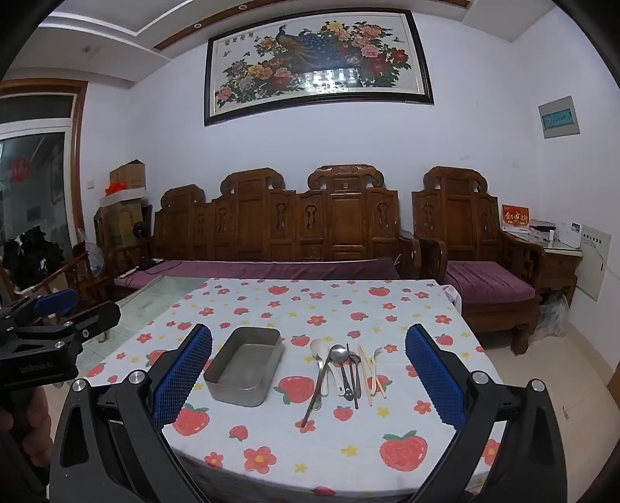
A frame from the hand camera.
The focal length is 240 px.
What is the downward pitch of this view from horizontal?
about 15 deg
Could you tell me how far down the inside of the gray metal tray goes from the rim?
about 51 millimetres
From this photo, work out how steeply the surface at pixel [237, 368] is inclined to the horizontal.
about 1 deg
